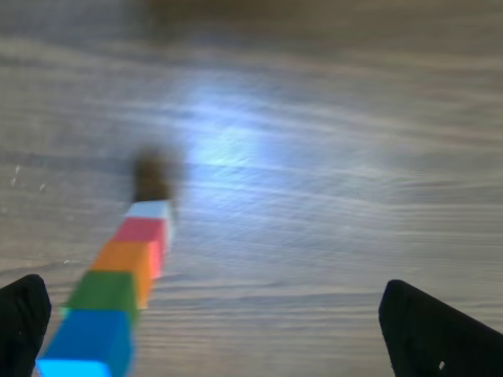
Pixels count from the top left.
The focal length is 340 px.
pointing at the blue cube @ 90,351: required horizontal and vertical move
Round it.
Left 2 inches, down 2 inches
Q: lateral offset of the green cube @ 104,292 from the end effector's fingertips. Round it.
Left 2 inches
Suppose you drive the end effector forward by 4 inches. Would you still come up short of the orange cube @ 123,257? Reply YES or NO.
NO
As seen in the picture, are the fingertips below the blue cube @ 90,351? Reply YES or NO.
NO
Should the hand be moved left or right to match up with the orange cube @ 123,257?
Left
